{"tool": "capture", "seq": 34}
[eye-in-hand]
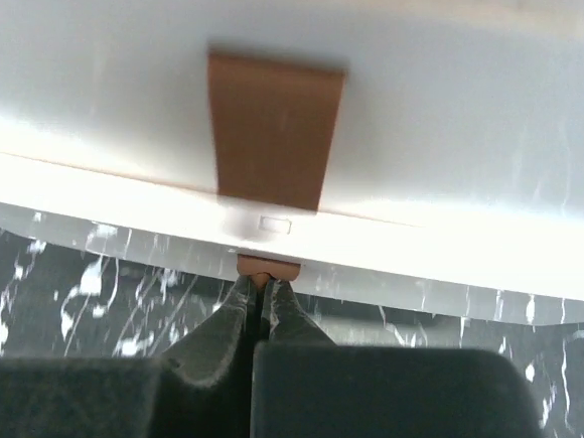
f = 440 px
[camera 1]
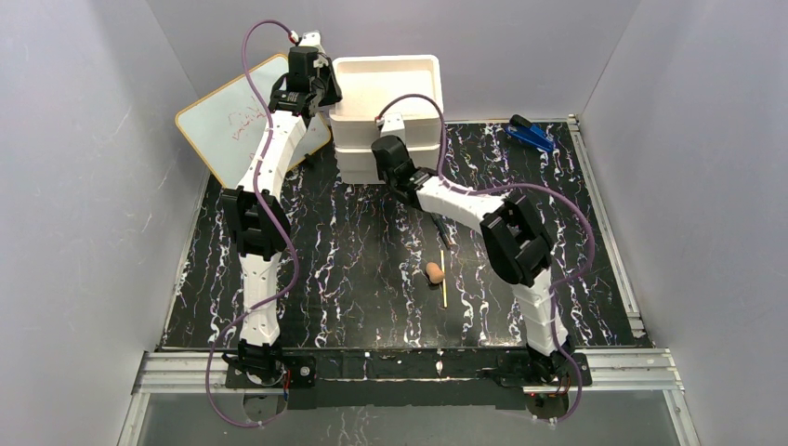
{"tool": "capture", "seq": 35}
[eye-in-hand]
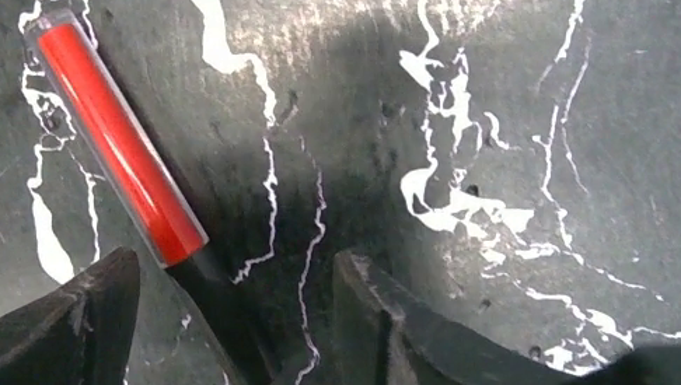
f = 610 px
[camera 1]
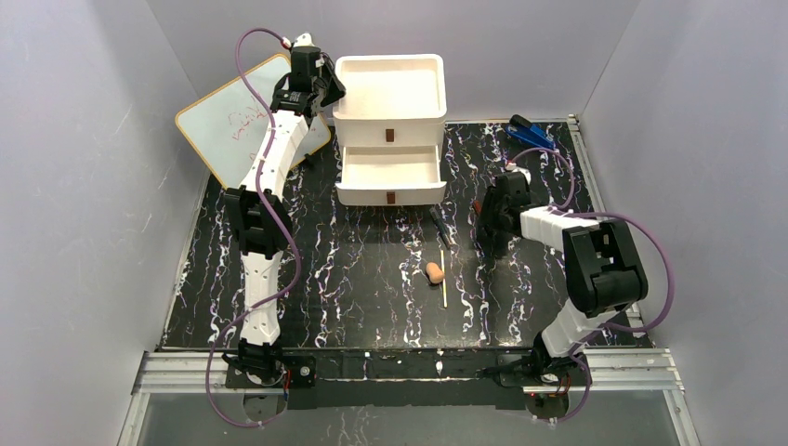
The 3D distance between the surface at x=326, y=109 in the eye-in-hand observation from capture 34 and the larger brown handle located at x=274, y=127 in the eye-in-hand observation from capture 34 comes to 1cm.
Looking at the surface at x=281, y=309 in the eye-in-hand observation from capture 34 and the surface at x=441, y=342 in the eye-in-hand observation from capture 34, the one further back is the surface at x=441, y=342 in the eye-in-hand observation from capture 34.
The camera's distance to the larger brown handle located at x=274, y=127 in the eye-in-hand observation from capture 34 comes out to 9cm.
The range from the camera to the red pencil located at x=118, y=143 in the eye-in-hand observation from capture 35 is 14cm.
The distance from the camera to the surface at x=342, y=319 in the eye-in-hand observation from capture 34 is 26cm.
